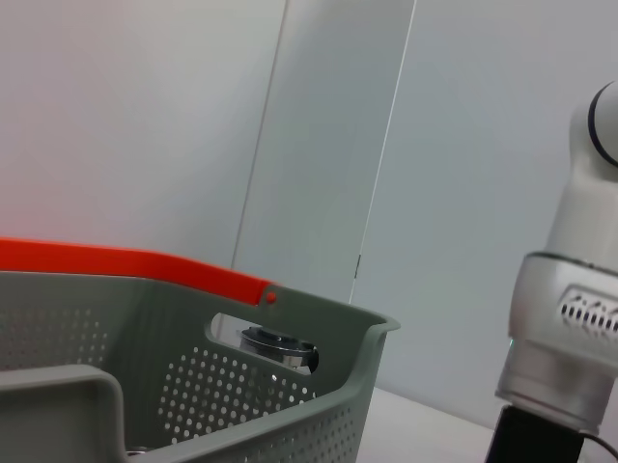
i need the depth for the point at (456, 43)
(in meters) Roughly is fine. 0.98 m
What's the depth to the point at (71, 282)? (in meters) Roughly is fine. 0.47 m
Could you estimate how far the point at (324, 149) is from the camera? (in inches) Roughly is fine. 33 in
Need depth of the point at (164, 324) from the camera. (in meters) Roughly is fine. 0.52 m
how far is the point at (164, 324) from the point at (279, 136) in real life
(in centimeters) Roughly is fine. 31 cm
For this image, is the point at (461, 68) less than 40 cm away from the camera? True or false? false
